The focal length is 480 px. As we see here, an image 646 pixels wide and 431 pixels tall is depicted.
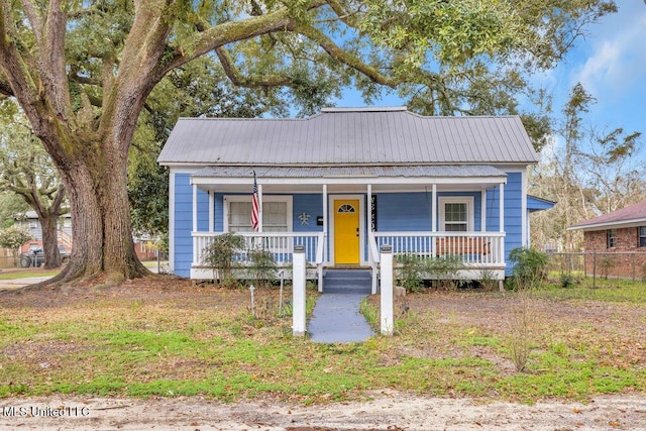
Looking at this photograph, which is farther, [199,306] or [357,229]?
[357,229]

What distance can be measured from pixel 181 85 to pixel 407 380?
18.1 meters

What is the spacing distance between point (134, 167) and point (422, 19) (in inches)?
502

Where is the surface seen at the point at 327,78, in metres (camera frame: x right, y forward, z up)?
(0.18, 18.92, 5.43)

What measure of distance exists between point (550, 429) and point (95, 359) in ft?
15.5

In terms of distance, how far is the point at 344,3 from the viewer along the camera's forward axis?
13.9m

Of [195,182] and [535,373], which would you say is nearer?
[535,373]

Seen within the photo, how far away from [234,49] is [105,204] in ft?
30.6

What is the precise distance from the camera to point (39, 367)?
5180 millimetres

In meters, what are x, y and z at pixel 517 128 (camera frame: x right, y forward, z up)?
(5.85, 14.39, 2.61)

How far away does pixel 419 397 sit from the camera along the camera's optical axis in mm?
4320

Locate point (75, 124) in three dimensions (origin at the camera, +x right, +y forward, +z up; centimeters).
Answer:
(-617, 1191, 226)

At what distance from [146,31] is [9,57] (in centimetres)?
356

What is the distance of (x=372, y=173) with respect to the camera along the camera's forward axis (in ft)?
40.7

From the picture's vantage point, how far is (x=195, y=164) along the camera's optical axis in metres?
13.4

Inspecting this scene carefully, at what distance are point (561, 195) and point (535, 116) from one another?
1688 cm

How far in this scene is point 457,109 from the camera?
64.1 feet

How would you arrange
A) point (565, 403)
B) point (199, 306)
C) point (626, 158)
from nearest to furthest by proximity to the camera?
point (565, 403)
point (199, 306)
point (626, 158)

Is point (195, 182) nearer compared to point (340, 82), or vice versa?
point (195, 182)

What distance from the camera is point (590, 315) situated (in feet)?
27.8

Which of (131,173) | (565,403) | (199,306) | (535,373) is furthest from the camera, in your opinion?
(131,173)

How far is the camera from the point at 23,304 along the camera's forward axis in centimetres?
962

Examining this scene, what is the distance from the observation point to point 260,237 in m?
12.1
